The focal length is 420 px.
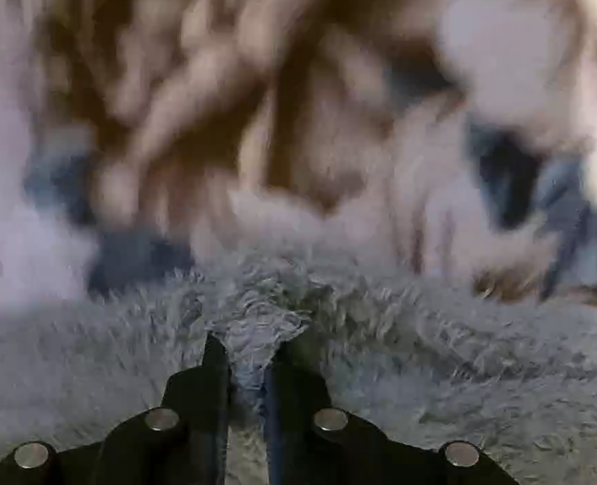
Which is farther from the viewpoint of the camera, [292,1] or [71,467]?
[292,1]

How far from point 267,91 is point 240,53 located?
17 mm

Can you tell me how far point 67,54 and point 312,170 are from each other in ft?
0.36

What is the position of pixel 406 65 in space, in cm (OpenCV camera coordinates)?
(3.8, -5.9, 13.4)

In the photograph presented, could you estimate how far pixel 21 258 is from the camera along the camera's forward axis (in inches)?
6.88

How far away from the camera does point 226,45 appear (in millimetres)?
138

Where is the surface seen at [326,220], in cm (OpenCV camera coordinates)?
(1.0, -0.8, 15.3)

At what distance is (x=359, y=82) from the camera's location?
0.14m

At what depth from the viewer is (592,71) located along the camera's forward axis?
0.12m

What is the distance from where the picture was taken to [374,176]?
146mm

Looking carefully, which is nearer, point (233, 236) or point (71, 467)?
point (71, 467)

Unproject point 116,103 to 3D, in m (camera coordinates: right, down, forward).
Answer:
(-0.068, -0.053, 0.148)

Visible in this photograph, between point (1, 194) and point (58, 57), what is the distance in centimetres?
7.2

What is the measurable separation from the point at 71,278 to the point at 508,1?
21.0cm

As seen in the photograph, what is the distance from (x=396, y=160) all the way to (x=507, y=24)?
65 mm

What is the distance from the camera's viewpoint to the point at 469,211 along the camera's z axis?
0.15 m

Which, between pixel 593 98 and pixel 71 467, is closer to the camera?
pixel 71 467

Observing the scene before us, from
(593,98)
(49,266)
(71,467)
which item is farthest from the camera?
(49,266)

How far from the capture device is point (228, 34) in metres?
0.14

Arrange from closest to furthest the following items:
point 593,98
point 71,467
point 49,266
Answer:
point 71,467, point 593,98, point 49,266

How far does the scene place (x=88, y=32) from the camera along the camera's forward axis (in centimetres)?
14.0

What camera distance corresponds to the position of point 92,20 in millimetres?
138
